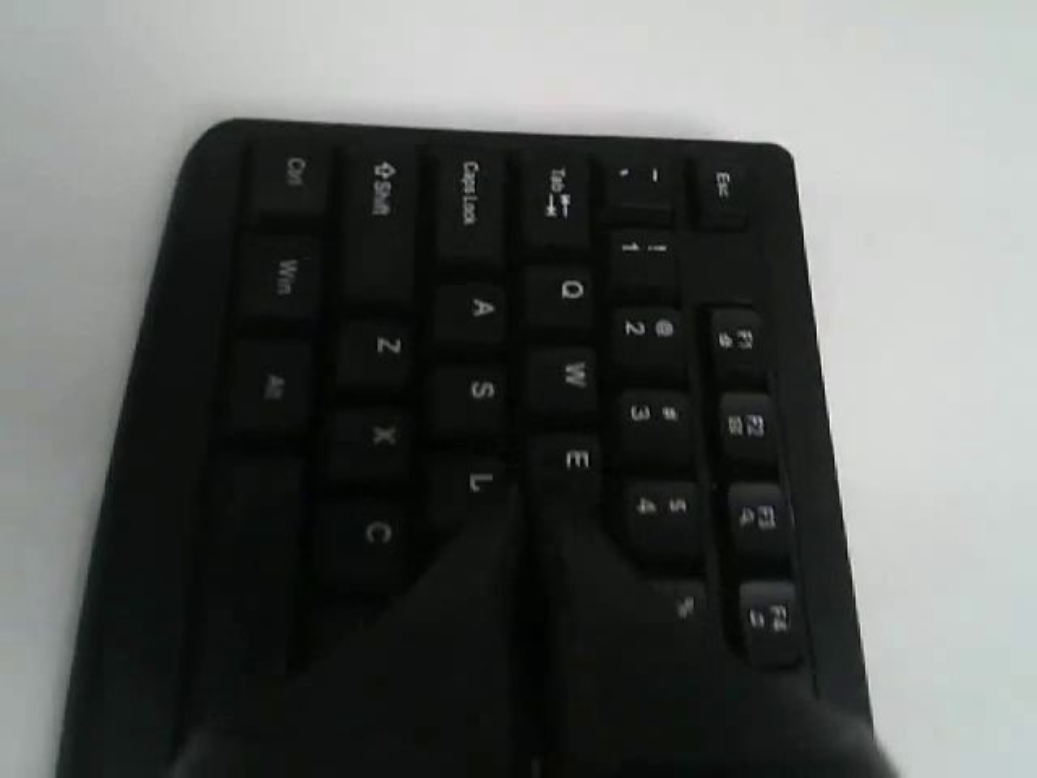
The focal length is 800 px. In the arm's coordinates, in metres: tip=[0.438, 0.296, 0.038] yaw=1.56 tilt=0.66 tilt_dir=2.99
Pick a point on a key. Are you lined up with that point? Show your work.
Key: at (379, 226)
Where the gripper would land if it went straight down: (505, 584)
Gap right in the picture ≈ -0.028 m
Gap up in the picture ≈ 0.072 m
Picture right, in the arm's axes = (cos(yaw), sin(yaw)) = (cos(1.56), sin(1.56)) = (0.011, 1.000)
Picture up, in the arm's axes = (-sin(yaw), cos(yaw)) = (-1.000, 0.011)
Move = gap right × picture right + gap up × picture up = -0.028 × (0.011, 1.000) + 0.072 × (-1.000, 0.011) = (-0.072, -0.027) m
Target = tip + move = (0.438, 0.296) + (-0.072, -0.027) = (0.366, 0.269) m
Distance to move = √((-0.072)² + (-0.027)²) = 0.077 m
Lined up (within 0.02 m)? 0.077 ≥ 0.02, so no
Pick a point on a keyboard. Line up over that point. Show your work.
Keyboard: at (405, 324)
Where the gripper would land if it went straight down: (505, 584)
Gap right in the picture ≈ -0.021 m
Gap up in the picture ≈ 0.050 m
Picture right, in the arm's axes = (cos(yaw), sin(yaw)) = (cos(1.56), sin(1.56)) = (0.011, 1.000)
Picture up, in the arm's axes = (-sin(yaw), cos(yaw)) = (-1.000, 0.011)
Move = gap right × picture right + gap up × picture up = -0.021 × (0.011, 1.000) + 0.050 × (-1.000, 0.011) = (-0.050, -0.020) m
Target = tip + move = (0.438, 0.296) + (-0.050, -0.020) = (0.388, 0.276) m
Distance to move = √((-0.050)² + (-0.020)²) = 0.054 m
Lined up already (within 0.02 m)? 0.054 ≥ 0.02, so no
